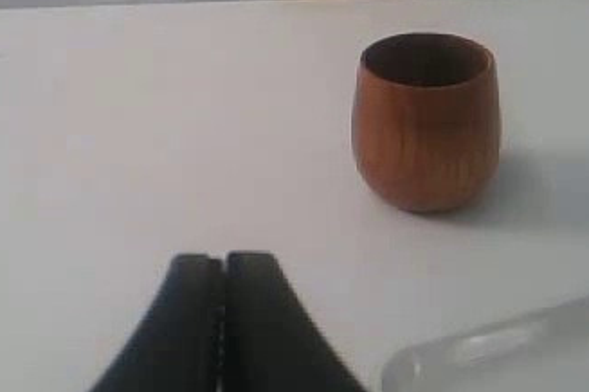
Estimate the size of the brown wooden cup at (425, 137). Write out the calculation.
Physical size ≈ 9.0 cm
Opposite edges: (425, 33), (425, 211)
Size in pixels = 211 - 33 = 178 px
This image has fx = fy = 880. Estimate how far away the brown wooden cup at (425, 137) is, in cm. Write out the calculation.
Distance = focal length × physical size / size in pixels = 880 × 9.0 / 178 = 44.5 cm
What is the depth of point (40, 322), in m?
0.403
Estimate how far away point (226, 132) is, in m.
0.532
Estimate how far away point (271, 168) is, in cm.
49.4
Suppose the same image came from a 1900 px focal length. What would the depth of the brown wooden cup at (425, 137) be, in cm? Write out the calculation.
Distance = focal length × physical size / size in pixels = 1900 × 9.0 / 178 = 96.1 cm
